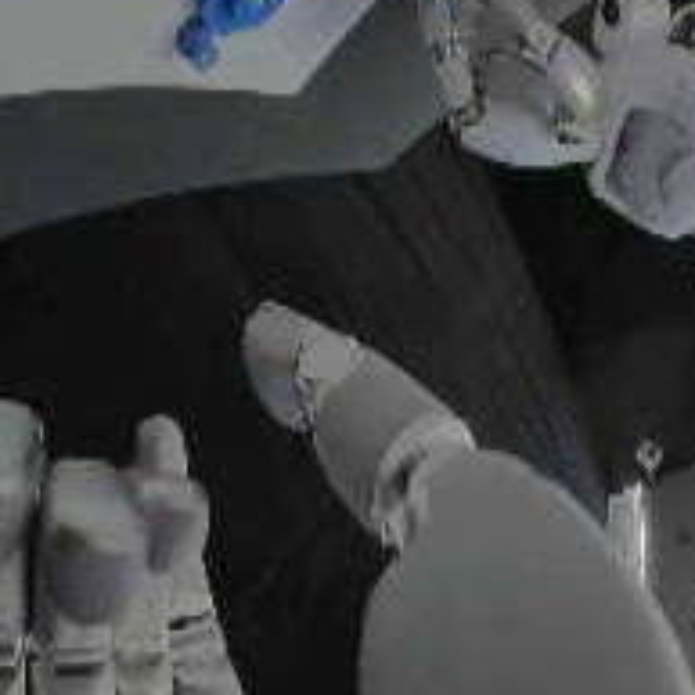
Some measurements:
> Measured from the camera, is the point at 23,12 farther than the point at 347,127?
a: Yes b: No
b
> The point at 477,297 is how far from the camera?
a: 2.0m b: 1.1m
a
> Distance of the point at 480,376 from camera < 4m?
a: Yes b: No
a
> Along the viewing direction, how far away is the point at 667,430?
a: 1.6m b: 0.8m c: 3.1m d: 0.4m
c
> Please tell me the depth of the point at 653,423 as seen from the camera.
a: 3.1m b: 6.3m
a
